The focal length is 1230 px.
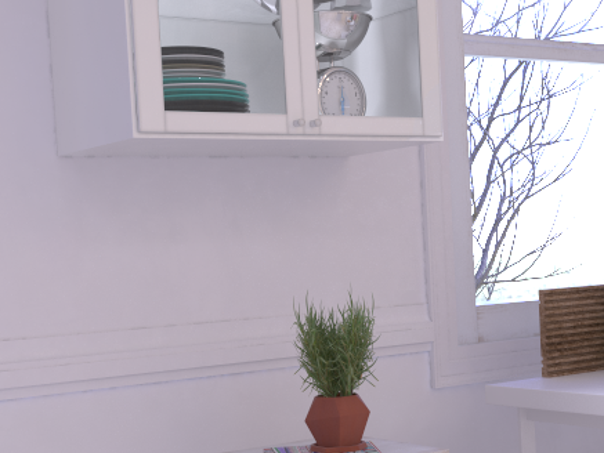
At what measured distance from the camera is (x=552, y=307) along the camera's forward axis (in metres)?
3.26

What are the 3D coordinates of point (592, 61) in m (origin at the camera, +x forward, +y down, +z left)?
(4.02, -0.53, -0.94)

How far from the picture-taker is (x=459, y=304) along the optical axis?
11.6 ft

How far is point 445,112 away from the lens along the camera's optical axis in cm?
348

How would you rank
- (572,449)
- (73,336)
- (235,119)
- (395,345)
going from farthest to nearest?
(572,449)
(395,345)
(73,336)
(235,119)

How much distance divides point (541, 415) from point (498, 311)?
1.81ft

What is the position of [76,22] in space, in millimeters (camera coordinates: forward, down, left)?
(2703, -437, 486)

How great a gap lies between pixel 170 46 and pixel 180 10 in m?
0.08

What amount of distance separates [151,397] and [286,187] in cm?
65

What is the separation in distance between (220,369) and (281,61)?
2.60 feet

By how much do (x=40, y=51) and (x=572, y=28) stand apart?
1895 mm

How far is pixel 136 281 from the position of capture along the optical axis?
9.57 feet

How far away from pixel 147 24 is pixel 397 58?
64 centimetres

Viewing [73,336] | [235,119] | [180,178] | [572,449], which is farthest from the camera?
[572,449]

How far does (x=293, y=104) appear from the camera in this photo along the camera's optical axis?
2.71 meters

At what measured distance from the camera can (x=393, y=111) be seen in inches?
113

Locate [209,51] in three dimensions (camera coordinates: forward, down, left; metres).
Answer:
(2.60, -0.36, 0.19)

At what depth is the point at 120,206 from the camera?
2.90 meters

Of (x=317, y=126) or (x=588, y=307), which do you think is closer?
(x=317, y=126)

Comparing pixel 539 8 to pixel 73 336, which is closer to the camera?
pixel 73 336

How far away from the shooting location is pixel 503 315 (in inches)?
143

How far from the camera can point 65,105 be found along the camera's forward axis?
9.09 ft
